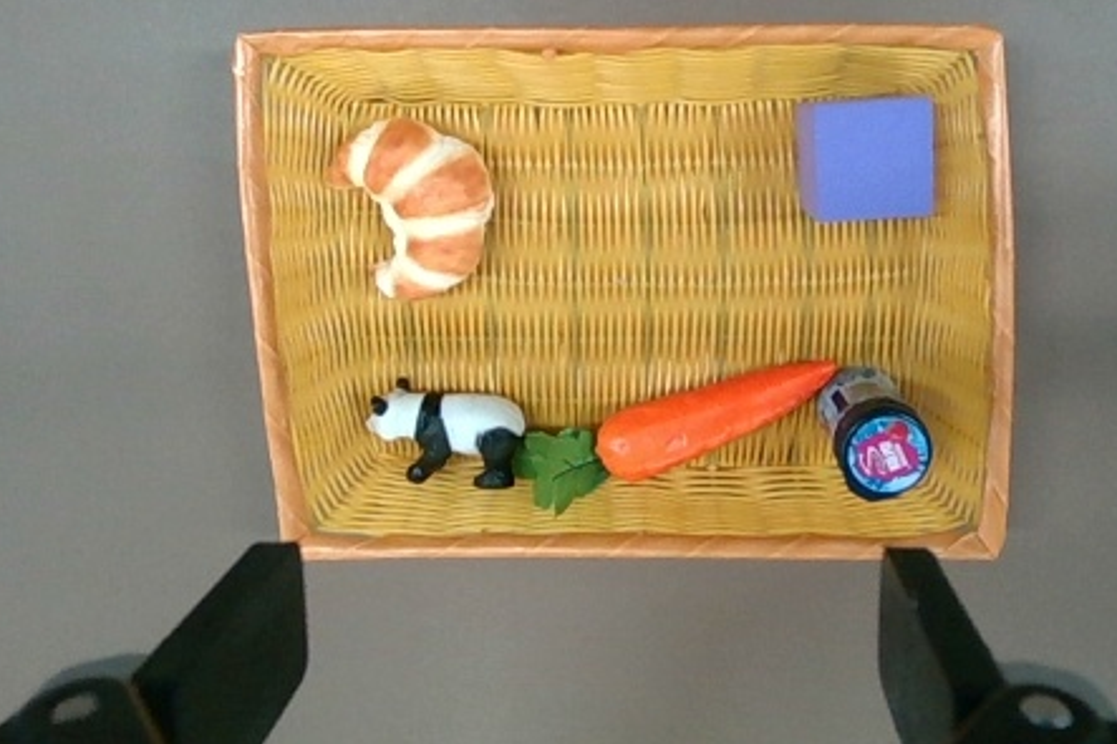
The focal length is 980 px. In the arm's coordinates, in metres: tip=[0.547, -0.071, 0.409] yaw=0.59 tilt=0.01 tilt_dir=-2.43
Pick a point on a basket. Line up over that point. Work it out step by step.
Basket: pixel (659, 263)
Spot straight below the gripper: (644, 279)
Gap right in the picture ≈ 0.009 m
Gap up in the picture ≈ 0.010 m
Picture right, in the arm's axes = (cos(yaw), sin(yaw)) = (cos(0.59), sin(0.59)) = (0.831, 0.556)
Picture up, in the arm's axes = (-sin(yaw), cos(yaw)) = (-0.556, 0.831)
Move = gap right × picture right + gap up × picture up = 0.009 × (0.831, 0.556) + 0.010 × (-0.556, 0.831) = (0.002, 0.013) m
Target = tip + move = (0.547, -0.071) + (0.002, 0.013) = (0.549, -0.058) m
Length of the move = √(0.002² + 0.013²) = 0.013 m
Lined up before the move (within 0.02 m)? 0.013 < 0.02, so yes
